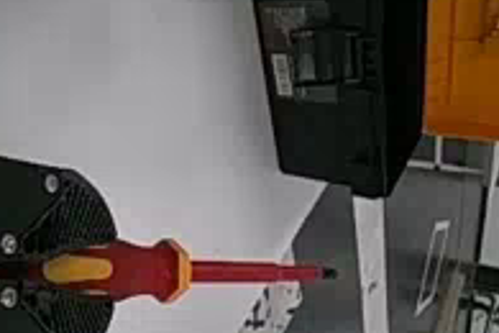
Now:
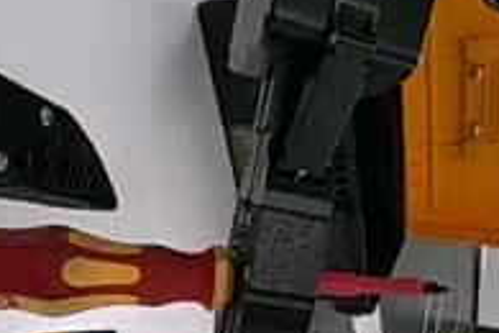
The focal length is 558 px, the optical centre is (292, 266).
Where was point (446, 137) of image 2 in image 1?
[468, 31]
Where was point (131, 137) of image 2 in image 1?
[169, 0]
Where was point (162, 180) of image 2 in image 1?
[195, 50]
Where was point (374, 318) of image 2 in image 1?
[379, 247]
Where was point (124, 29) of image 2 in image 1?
out of view
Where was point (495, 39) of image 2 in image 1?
out of view
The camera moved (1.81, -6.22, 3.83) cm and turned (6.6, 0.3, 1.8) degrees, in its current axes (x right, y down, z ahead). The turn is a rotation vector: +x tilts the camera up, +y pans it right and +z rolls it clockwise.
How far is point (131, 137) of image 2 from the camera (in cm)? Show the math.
Match in image 1: (169, 0)
Lens distortion: small
Corrected for the turn = (169, 0) rotated by (-6.6, -0.3, -1.8) degrees = (165, 79)
Disparity in y = 79 − 137 = -58 px
Pixels from centre = 79 − 266 = -187 px
Depth = (focal length × move down − pixels from centre × move ahead) ÷ disparity = (558 × (-6.22) − (-187) × 3.83) ÷ (-58) = (-3470.76 − (-716.21)) ÷ (-58) = -2754.55 ÷ (-58) = 47.5 cm
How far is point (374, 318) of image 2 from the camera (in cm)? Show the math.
Match in image 1: (379, 247)
Lens distortion: small
Corrected for the turn = (379, 247) rotated by (-6.6, -0.3, -1.8) degrees = (377, 309)
Disparity in y = 309 − 318 = -9 px, too small to triangulate
Depth by eye ≈ 437.2 cm
